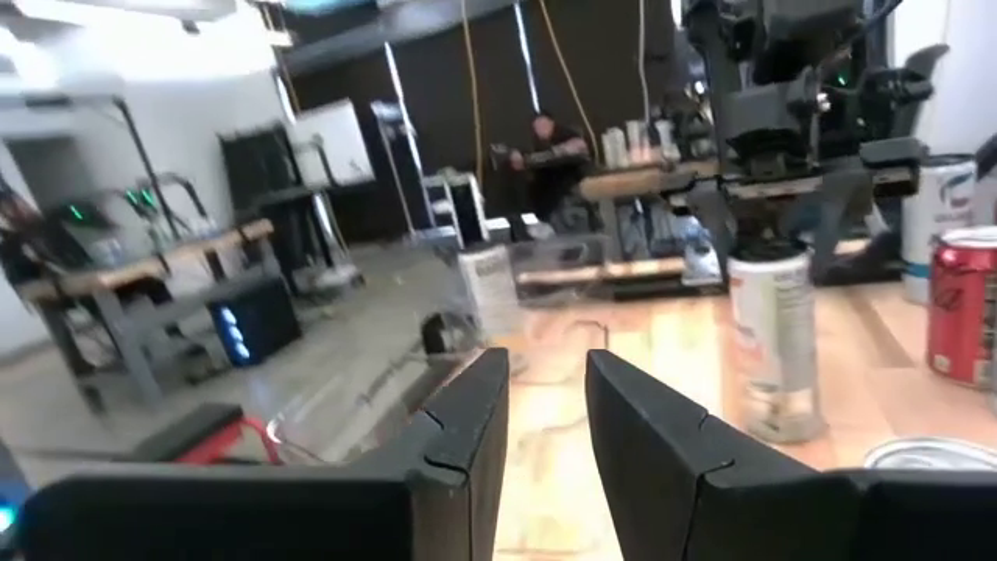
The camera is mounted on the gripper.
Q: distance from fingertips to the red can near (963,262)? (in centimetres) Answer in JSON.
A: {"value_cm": 44.6}
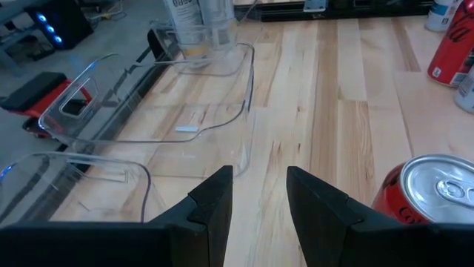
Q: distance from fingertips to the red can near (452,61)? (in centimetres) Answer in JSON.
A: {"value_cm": 39.0}
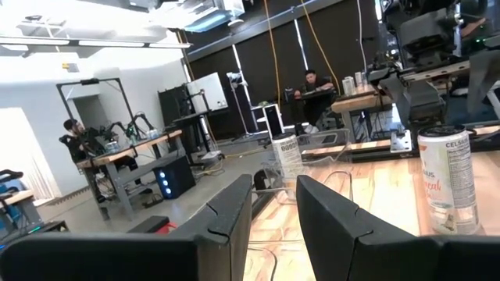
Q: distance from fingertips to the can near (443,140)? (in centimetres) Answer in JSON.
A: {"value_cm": 32.0}
